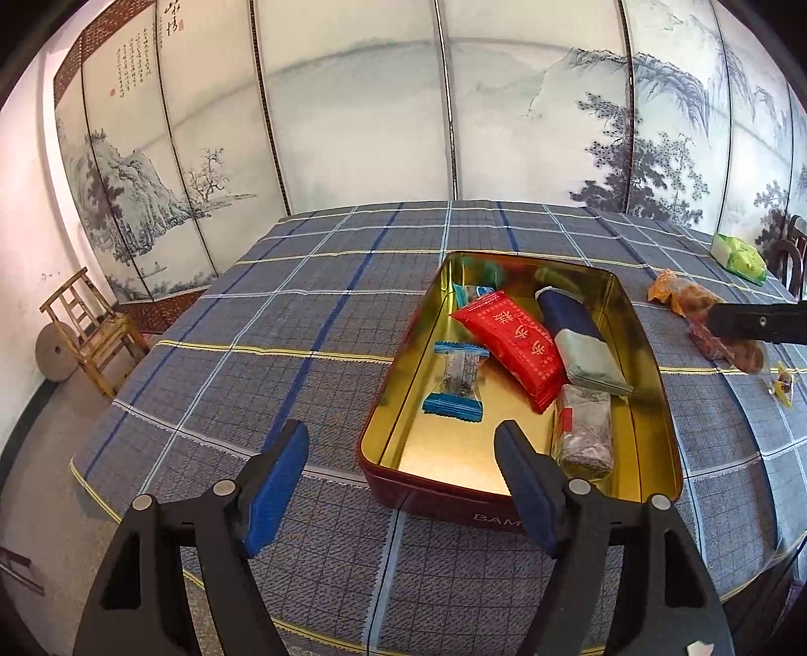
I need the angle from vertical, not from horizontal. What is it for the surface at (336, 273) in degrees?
90 degrees
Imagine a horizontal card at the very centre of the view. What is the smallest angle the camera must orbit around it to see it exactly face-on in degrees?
52 degrees
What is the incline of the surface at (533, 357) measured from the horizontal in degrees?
14 degrees
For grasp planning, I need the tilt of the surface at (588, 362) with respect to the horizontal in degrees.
13 degrees
